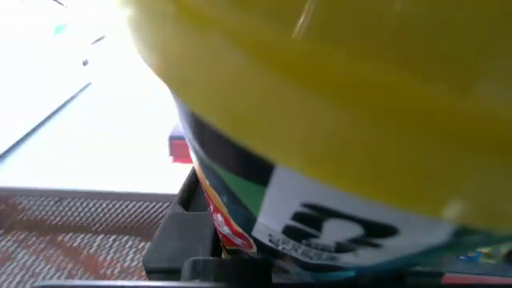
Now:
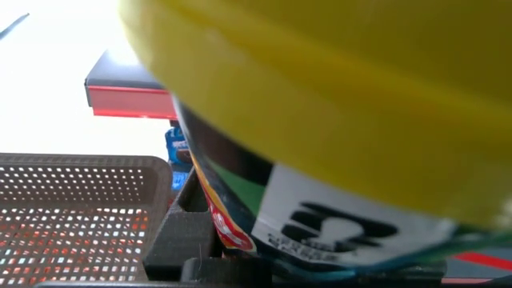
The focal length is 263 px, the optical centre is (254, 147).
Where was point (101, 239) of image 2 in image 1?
hidden
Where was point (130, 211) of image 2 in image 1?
hidden
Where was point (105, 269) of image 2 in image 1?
hidden
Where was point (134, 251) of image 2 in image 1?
hidden
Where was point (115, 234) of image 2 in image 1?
hidden
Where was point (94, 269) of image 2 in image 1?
hidden
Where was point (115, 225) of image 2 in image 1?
hidden
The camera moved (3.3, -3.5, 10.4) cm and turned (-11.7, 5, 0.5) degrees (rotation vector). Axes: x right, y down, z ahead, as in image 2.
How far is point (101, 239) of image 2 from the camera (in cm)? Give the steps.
Match in image 1: hidden, so can't triangulate
Depth ≈ 32.2 cm
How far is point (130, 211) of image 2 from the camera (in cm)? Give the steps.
Match in image 1: hidden, so can't triangulate
Depth ≈ 34.6 cm
